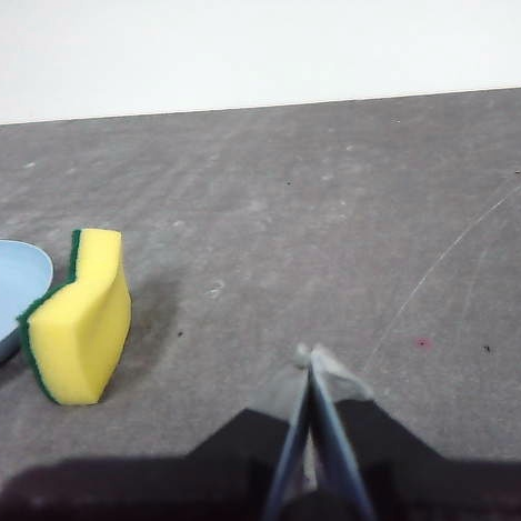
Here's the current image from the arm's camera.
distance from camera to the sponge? about 26.3 centimetres
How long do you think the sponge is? about 11.0 centimetres
